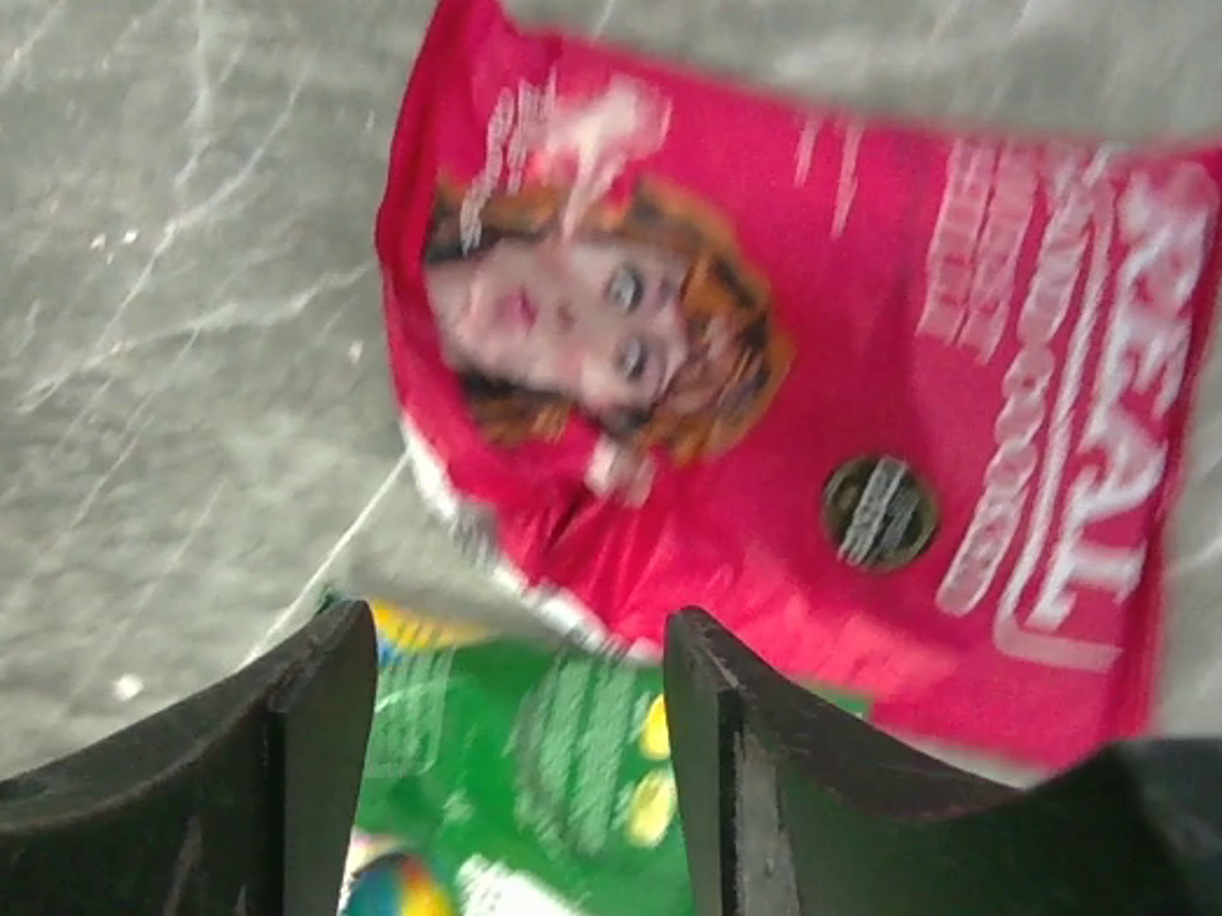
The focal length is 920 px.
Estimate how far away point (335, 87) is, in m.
0.297
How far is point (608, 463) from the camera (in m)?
0.269
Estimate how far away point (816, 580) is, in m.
0.254
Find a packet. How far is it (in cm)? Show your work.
Position in the image: (814, 375)
Opposite edges: (383, 276), (1178, 461)
Apparent span = sqrt((1178 - 383)^2 + (461 - 276)^2) = 816 px
True span ≈ 22.5 cm
Depth = focal length * true span / apparent span = 920 * 22.5 / 816 = 25.4 cm
